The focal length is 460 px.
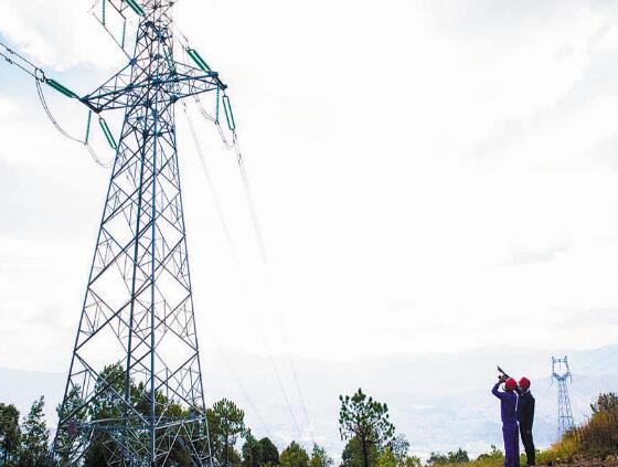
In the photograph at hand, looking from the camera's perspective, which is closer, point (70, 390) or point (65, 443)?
point (65, 443)

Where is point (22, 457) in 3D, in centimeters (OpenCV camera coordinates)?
(-2836, 2223, 4599)

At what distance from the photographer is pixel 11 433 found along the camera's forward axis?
48100 mm

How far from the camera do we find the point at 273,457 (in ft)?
193

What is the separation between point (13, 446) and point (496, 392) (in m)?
53.1

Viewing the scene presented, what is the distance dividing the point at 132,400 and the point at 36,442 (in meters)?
17.4

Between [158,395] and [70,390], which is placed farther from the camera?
[158,395]

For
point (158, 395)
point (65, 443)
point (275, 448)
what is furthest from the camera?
point (275, 448)

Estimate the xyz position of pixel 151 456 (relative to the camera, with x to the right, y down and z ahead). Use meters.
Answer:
(-6.36, 9.04, 18.64)

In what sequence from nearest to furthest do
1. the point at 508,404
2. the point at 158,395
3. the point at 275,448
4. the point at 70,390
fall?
the point at 508,404
the point at 70,390
the point at 158,395
the point at 275,448

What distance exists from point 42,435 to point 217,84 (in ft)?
159

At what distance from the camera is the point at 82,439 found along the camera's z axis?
19.7m

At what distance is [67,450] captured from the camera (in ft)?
65.0

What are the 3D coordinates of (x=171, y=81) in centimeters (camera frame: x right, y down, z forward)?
(-670, -743, 2294)

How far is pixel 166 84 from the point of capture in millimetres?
23162

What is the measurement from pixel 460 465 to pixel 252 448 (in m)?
47.3

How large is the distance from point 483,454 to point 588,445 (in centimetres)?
775

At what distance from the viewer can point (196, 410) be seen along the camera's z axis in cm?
2168

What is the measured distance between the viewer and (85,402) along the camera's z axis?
19.2m

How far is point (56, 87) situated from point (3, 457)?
44796 millimetres

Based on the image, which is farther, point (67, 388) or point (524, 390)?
point (67, 388)

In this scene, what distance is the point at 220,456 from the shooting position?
5296cm

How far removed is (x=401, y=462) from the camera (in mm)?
31030
